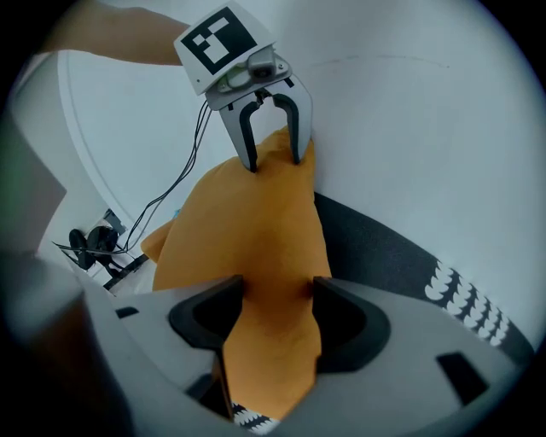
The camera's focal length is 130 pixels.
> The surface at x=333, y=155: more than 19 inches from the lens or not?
no
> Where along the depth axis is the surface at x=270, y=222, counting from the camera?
It's 5 inches away.
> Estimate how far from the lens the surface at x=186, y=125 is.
About 30 inches.
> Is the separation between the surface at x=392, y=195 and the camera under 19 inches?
yes
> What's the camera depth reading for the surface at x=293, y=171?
I'd estimate 7 inches.
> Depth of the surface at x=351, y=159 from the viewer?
About 9 inches.
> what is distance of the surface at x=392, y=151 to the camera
Around 6 inches.
